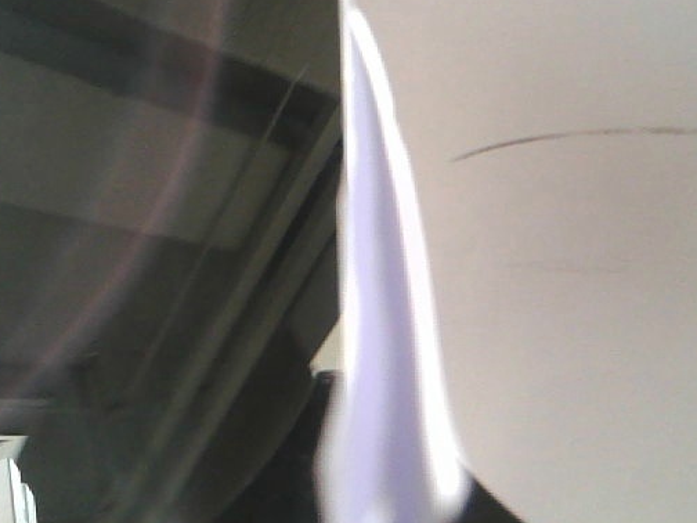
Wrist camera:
Seen from the camera, the spot at pixel x=461, y=417 lies at a depth of 0.166 m.
The spot at pixel x=428, y=199 lies at roughly 0.162 m from the camera.
The estimated depth of the spot at pixel x=414, y=115 from the camera is 0.156 m.
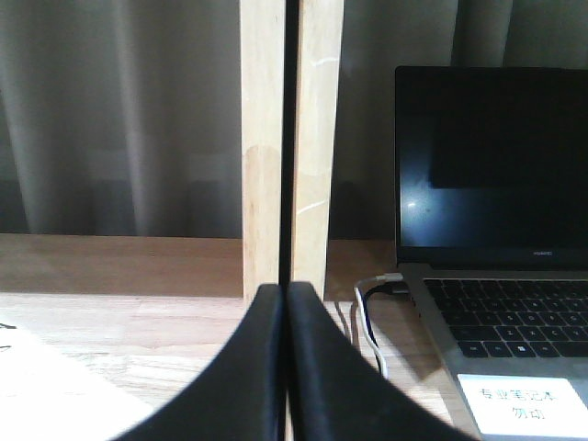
Seen from the camera, the spot at pixel x=251, y=272 lies at a depth of 0.223 m.
The spot at pixel x=584, y=165 lies at roughly 0.458 m from the camera.
The estimated depth of the spot at pixel x=271, y=157 from the camera is 0.210 m.
